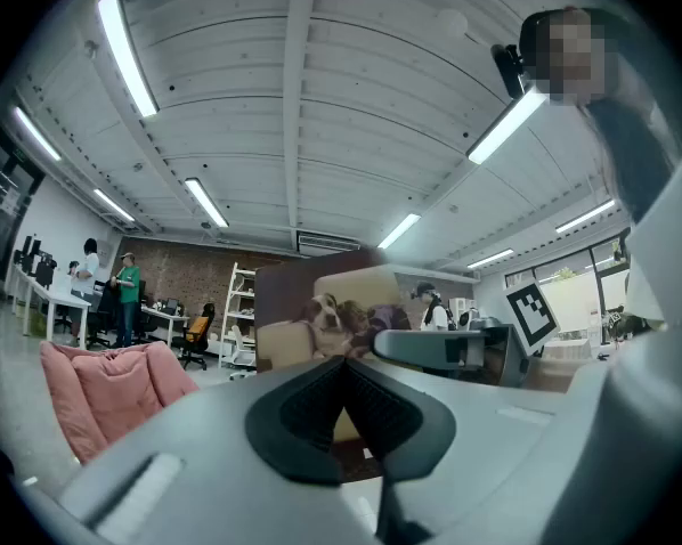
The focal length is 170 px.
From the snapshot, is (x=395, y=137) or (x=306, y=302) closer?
(x=306, y=302)

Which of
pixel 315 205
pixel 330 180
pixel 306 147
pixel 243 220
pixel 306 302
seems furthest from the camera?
pixel 243 220

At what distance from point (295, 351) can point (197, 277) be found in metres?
4.959

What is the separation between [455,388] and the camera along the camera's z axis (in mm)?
61

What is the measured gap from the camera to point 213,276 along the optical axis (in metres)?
3.743

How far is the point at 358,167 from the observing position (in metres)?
2.102

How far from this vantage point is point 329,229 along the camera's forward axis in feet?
12.179

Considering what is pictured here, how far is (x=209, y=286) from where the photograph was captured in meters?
3.645

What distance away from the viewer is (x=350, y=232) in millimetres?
3761

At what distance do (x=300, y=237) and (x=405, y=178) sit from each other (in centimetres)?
234.3

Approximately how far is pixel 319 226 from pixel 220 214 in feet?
6.315

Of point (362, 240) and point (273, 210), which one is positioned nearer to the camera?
point (273, 210)

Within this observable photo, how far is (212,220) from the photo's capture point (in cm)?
312.2

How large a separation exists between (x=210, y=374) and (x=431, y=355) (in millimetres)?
3497

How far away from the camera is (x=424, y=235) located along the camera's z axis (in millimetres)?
3602

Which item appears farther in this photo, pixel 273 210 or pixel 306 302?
pixel 273 210

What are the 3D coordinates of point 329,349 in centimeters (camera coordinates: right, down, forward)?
(-1.1, 7.0, 15.0)

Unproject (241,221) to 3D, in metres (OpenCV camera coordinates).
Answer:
(-2.181, -1.120, 3.437)

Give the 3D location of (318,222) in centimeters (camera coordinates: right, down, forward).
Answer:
(-46.0, -102.6, 349.1)

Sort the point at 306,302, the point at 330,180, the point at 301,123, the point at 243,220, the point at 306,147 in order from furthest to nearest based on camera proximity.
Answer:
the point at 243,220 → the point at 330,180 → the point at 306,147 → the point at 301,123 → the point at 306,302

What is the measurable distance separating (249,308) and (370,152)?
3686 mm

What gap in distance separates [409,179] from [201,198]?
10.165ft

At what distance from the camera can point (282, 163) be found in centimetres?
210.0
